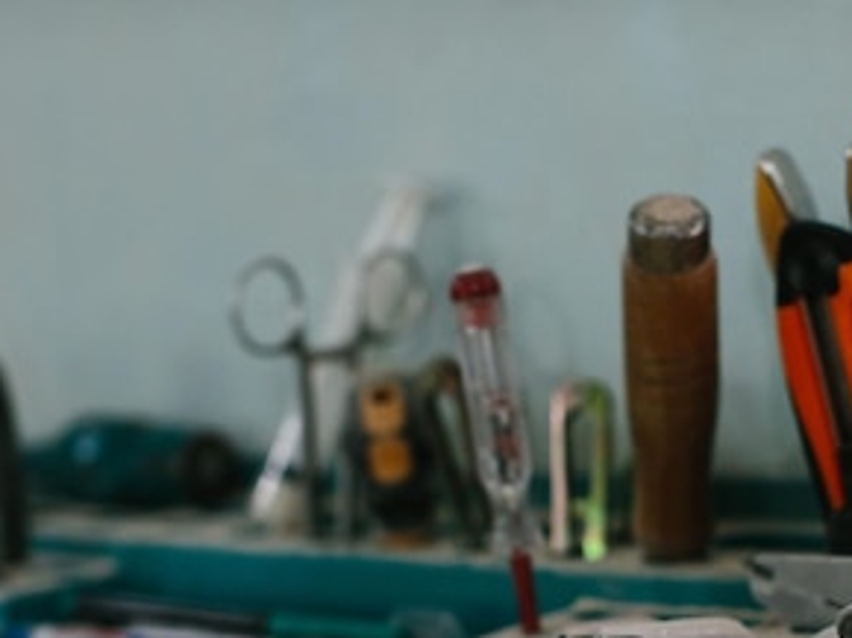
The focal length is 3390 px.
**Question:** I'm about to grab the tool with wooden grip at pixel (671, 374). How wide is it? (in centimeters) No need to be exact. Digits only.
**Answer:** 3

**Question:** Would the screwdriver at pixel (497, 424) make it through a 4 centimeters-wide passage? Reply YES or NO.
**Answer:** YES

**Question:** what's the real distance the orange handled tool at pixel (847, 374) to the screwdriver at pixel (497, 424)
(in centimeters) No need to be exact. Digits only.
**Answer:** 13

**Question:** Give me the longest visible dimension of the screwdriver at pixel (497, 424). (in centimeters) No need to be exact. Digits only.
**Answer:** 13

